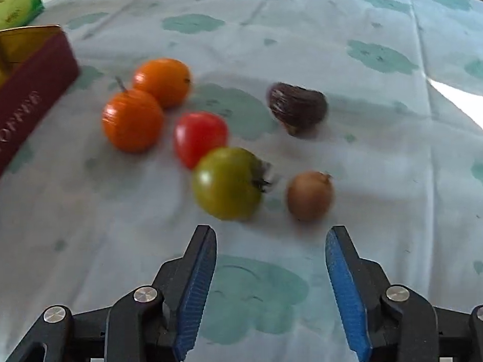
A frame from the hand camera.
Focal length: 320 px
Width-wise, the dark wrinkled fruit near [298, 109] comes in at 3 centimetres.
The distance between the lens and the dark wrinkled fruit near [298, 109] is 18 centimetres.
The span of the small brown round fruit near [310, 192] from edge to edge is 2 centimetres.
The z-distance from the camera to the red tomato near [199, 132] is 17 centimetres.
